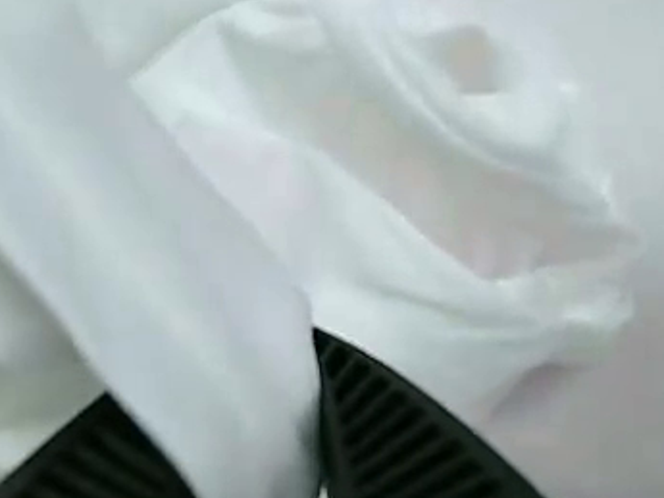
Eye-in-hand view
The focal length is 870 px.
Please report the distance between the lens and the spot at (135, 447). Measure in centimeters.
Around 10cm
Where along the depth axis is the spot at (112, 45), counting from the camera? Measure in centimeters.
Around 19cm
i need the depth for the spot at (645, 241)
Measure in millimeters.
Around 192mm
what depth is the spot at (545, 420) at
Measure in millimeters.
Around 199mm
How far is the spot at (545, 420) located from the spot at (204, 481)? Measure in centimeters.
Around 11cm
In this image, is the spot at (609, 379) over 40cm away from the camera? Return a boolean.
False
